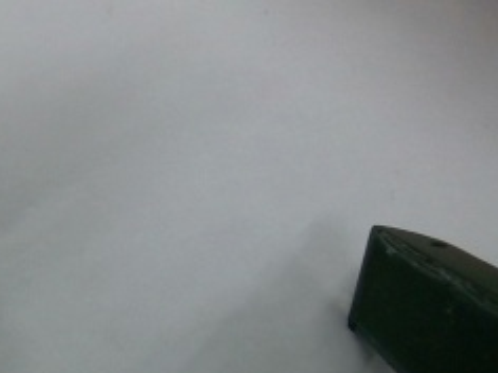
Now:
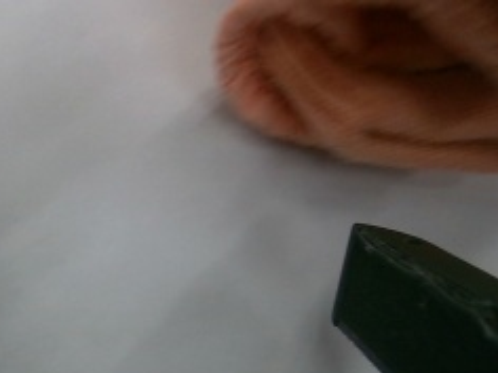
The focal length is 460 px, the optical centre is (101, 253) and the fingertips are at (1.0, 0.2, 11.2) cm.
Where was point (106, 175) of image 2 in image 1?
[130, 157]
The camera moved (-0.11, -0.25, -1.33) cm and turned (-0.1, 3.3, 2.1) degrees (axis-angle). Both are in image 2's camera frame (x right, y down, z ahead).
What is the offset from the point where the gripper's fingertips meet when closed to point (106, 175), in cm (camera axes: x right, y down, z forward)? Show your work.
In image 1: (130, 157)
Lens distortion: small
With the camera's turn undone = (130, 157) rotated by (0.1, -3.3, -2.1) degrees = (100, 156)
Disparity in y = 156 − 175 = -19 px
Pixels from centre = 156 − 253 = -97 px
Depth = (focal length × move down − pixels from centre × move ahead) ÷ disparity = (460 × (-0.25) − (-97) × (-1.33)) ÷ (-19) = (-115 − 129.01) ÷ (-19) = -244.01 ÷ (-19) = 12.8 cm
Right of the camera = (x − centre x) × depth ÷ focal length = (106 − 101) × 12.8 ÷ 460 = 0.1 cm
Down from the camera = (y − centre y) × depth ÷ focal length = (175 − 253) × 12.8 ÷ 460 = -2.2 cm
Offset = (right, down, depth) − fingertips = (0.1, -2.2, 12.8) − (1.0, 0.2, 11.2) = (-0.9, -2.4, 1.6) cm
Between the fingers? no
